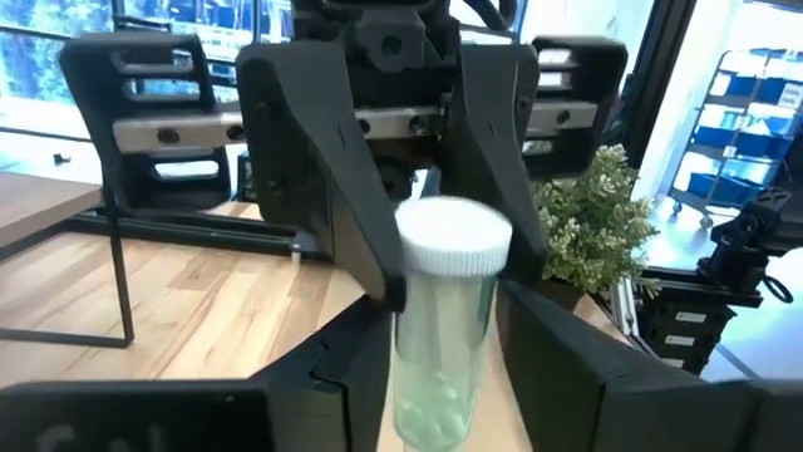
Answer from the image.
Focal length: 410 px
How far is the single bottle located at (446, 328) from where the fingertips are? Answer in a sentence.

The gap from the gripper tips to the single bottle located at (446, 328) is around 1.7 cm.

